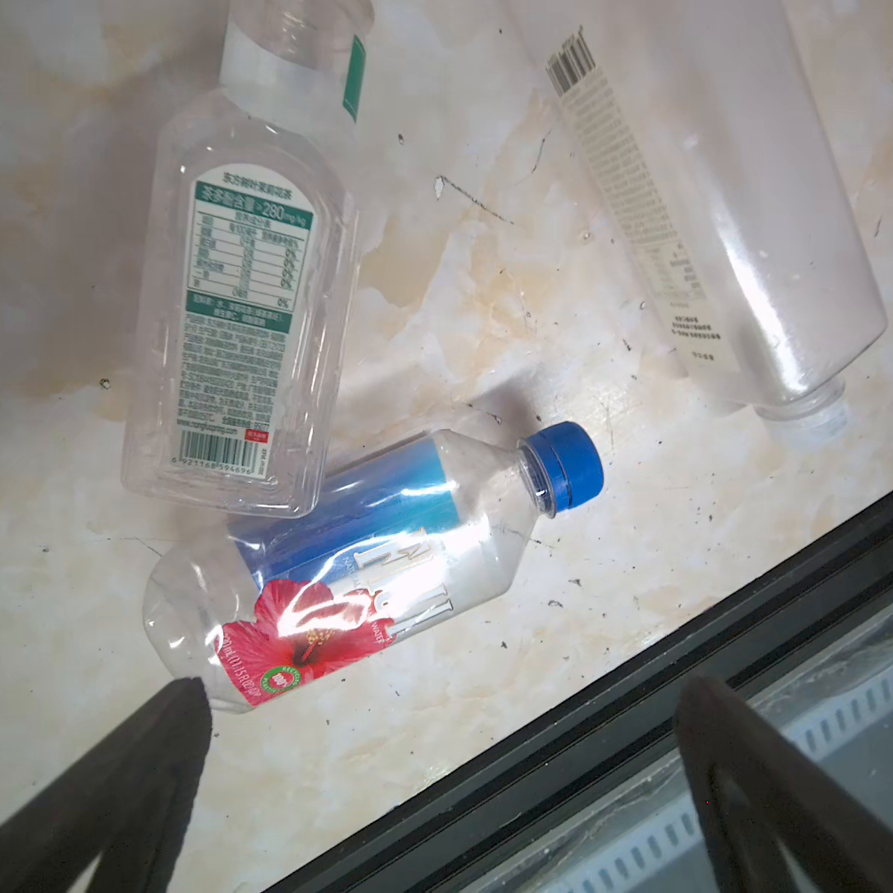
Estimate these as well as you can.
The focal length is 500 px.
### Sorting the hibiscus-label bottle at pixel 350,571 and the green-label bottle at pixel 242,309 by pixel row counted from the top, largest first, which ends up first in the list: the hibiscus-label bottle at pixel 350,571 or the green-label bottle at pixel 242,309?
the hibiscus-label bottle

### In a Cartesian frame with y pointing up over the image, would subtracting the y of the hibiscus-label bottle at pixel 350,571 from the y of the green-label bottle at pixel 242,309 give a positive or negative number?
positive

